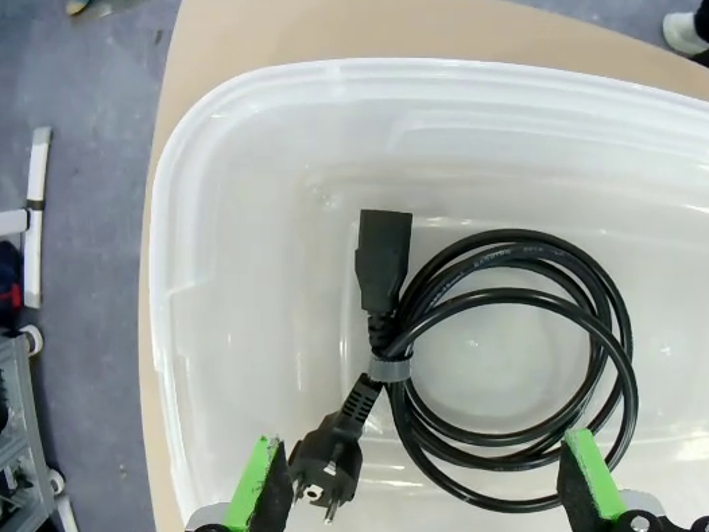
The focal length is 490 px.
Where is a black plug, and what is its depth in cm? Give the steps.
Position in the image: (325, 463)
Edge pixels: (304, 438), (360, 452)
Span in the image = sqrt((360 - 304)^2 + (452 - 438)^2) = 58 px
True span: about 2.8 cm
Distance from the camera = focal length * true span / span in the image = 490 * 2.8 / 58 = 23.7 cm
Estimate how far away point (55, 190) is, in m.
1.02
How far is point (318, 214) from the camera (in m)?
0.22
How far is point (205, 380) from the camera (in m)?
0.16
